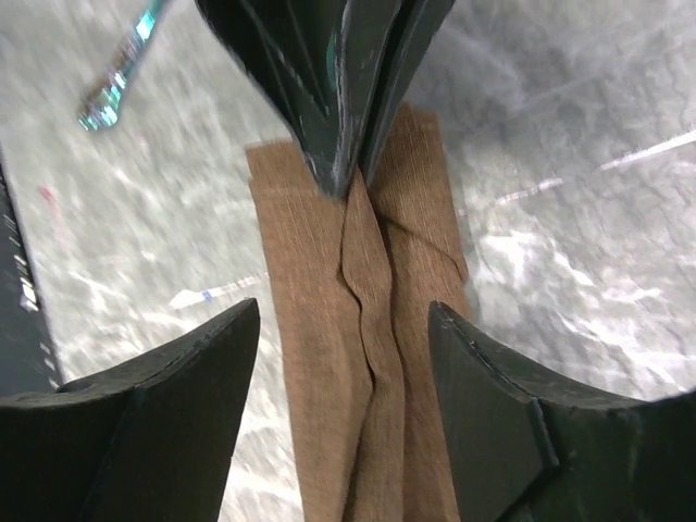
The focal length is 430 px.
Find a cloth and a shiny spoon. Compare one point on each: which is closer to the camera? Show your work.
Cloth: at (359, 265), depth ~ 17.4 cm
Shiny spoon: at (100, 106), depth ~ 25.0 cm
Compare the depths: 17.4 < 25.0
Closer to the camera: cloth
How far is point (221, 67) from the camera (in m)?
0.224
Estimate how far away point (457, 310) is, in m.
0.181
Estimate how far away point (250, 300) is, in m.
0.148
